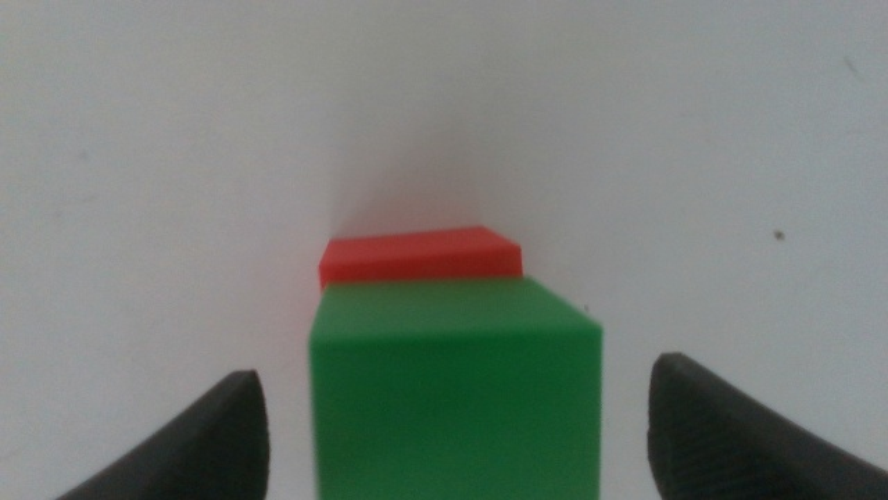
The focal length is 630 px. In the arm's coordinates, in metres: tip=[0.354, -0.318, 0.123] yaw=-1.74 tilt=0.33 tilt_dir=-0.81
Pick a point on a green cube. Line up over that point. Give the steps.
Green cube: pixel (458, 361)
Spot straight below the gripper: (454, 398)
Error right in the picture: about 0.002 m
Error up in the picture: about 0.007 m
Picture right, in the arm's axes = (cos(yaw), sin(yaw)) = (cos(-1.74), sin(-1.74)) = (-0.168, -0.986)
Picture up, in the arm's axes = (-sin(yaw), cos(yaw)) = (0.986, -0.168)
Move = error right * picture right + error up * picture up = 0.002 * (-0.168, -0.986) + 0.007 * (0.986, -0.168) = (0.007, -0.003) m
Target = tip + move = (0.354, -0.318) + (0.007, -0.003) = (0.361, -0.321) m
Distance to move = sqrt(0.007^2 + (-0.003)^2) = 0.008 m
Lined up before the move (within 0.02 m)? 0.008 < 0.02, so yes
